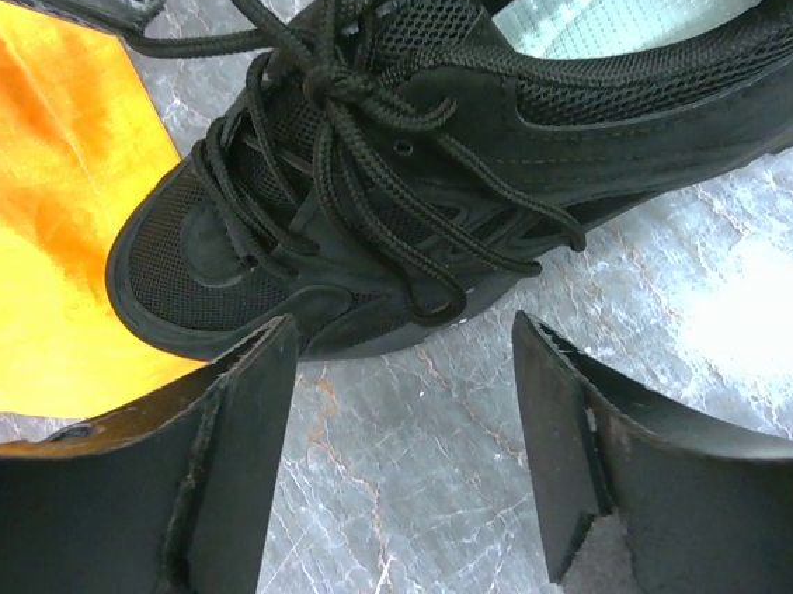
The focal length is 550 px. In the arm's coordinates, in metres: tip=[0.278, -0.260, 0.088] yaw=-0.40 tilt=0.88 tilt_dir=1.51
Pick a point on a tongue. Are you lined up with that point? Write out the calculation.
Tongue: pixel (445, 17)
Going straight down, the gripper lands at: (444, 309)
Error right in the picture ≈ 0.018 m
Error up in the picture ≈ 0.073 m
Picture right, in the arm's axes = (cos(yaw), sin(yaw)) = (cos(-0.40), sin(-0.40)) = (0.921, -0.389)
Picture up, in the arm's axes = (-sin(yaw), cos(yaw)) = (0.389, 0.921)
Move = error right · picture right + error up · picture up = 0.018 · (0.921, -0.389) + 0.073 · (0.389, 0.921) = (0.045, 0.060) m
New position = tip + move = (0.278, -0.260) + (0.045, 0.060) = (0.323, -0.200) m
Length of the move = √(0.045² + 0.060²) = 0.075 m
Lined up (within 0.02 m)? 0.075 ≥ 0.02, so no
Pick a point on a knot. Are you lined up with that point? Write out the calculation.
Knot: pixel (329, 80)
Going straight down, the gripper lands at: (444, 309)
Error right in the picture ≈ 0.004 m
Error up in the picture ≈ 0.056 m
Picture right, in the arm's axes = (cos(yaw), sin(yaw)) = (cos(-0.40), sin(-0.40)) = (0.921, -0.389)
Picture up, in the arm's axes = (-sin(yaw), cos(yaw)) = (0.389, 0.921)
Move = error right · picture right + error up · picture up = 0.004 · (0.921, -0.389) + 0.056 · (0.389, 0.921) = (0.025, 0.050) m
New position = tip + move = (0.278, -0.260) + (0.025, 0.050) = (0.303, -0.210) m
Length of the move = √(0.025² + 0.050²) = 0.056 m
Lined up (within 0.02 m)? 0.056 ≥ 0.02, so no
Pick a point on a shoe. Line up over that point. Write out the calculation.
Shoe: pixel (448, 120)
Going straight down, the gripper lands at: (444, 309)
Error right in the picture ≈ 0.021 m
Error up in the picture ≈ 0.050 m
Picture right, in the arm's axes = (cos(yaw), sin(yaw)) = (cos(-0.40), sin(-0.40)) = (0.921, -0.389)
Picture up, in the arm's axes = (-sin(yaw), cos(yaw)) = (0.389, 0.921)
Move = error right · picture right + error up · picture up = 0.021 · (0.921, -0.389) + 0.050 · (0.389, 0.921) = (0.039, 0.038) m
New position = tip + move = (0.278, -0.260) + (0.039, 0.038) = (0.317, -0.222) m
Length of the move = √(0.039² + 0.038²) = 0.054 m
Already lined up (within 0.02 m)? 0.054 ≥ 0.02, so no
